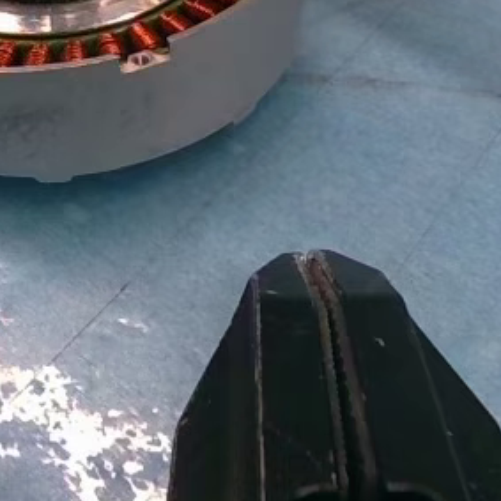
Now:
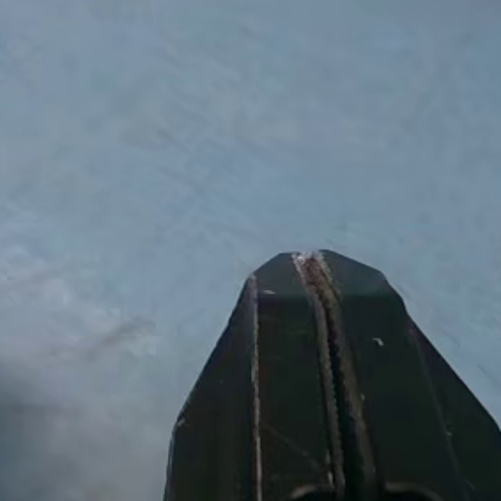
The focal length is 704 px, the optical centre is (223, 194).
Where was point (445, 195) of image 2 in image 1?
out of view
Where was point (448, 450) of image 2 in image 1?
on the gripper
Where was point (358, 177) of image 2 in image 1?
out of view
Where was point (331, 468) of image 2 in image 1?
on the gripper
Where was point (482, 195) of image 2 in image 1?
out of view
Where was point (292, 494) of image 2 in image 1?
on the gripper
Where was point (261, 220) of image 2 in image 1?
out of view
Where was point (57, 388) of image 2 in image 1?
out of view
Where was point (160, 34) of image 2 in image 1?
out of view
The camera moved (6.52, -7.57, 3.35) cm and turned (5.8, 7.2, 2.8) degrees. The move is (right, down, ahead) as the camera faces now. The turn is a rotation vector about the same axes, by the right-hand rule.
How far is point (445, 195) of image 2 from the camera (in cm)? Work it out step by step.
Same point in image 1: out of view, so can't triangulate
Depth by eye ≈ 18.4 cm
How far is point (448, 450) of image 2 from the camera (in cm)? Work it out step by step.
Same point in image 1: it moves with the camera, so can't triangulate
Depth by eye ≈ 6.3 cm
